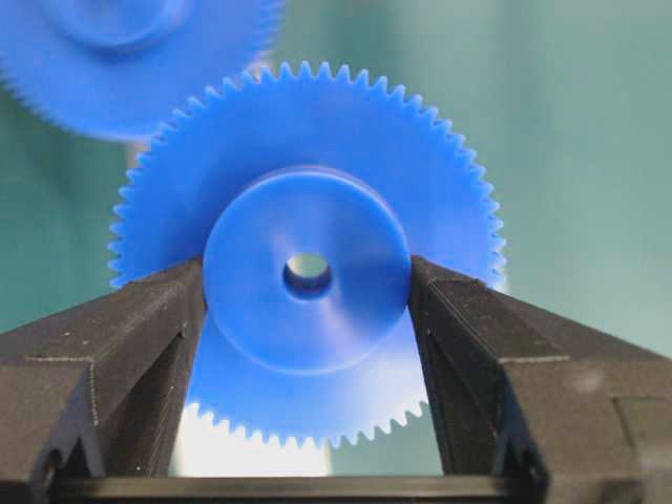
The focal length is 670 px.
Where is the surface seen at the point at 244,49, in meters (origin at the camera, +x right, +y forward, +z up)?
(-0.027, 0.230, 0.068)

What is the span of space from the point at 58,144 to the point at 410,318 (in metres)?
0.21

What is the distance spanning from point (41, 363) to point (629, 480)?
7.6cm

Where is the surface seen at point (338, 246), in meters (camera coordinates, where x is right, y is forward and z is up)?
(0.003, 0.155, 0.000)

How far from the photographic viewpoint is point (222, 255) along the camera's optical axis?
15.6 cm

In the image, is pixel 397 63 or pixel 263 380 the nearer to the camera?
pixel 263 380

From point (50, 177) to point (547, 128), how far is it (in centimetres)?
22.0

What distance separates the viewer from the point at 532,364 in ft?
0.31

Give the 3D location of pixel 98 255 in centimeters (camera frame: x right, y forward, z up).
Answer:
(-10.0, 29.7, -0.4)

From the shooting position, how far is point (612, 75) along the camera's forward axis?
281 mm

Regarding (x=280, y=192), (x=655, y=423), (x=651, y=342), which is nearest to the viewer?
(x=655, y=423)

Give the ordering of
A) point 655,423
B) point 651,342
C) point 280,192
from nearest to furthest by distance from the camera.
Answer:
point 655,423, point 280,192, point 651,342

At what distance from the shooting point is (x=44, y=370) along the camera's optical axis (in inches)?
3.59

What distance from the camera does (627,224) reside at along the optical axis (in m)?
0.28

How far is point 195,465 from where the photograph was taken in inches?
11.15

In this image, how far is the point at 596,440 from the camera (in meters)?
0.08

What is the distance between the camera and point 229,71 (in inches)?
9.11

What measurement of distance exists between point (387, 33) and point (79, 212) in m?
0.16

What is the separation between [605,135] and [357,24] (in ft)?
0.38

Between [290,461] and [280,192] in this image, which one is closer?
[280,192]

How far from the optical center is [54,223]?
0.30 meters

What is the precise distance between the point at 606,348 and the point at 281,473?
208 millimetres
